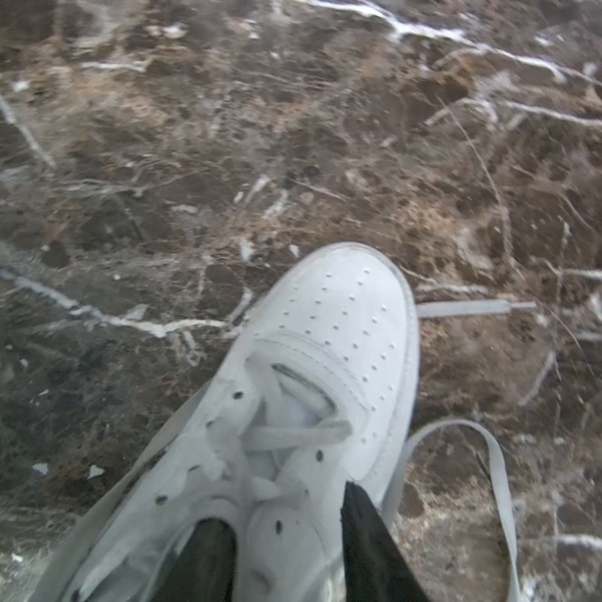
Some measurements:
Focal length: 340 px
Q1. Work out how far the gripper fingertips are from the shoe at <336, 323>. Answer in centimetres. Reply in plain English.
A1. The gap is 7.5 centimetres.

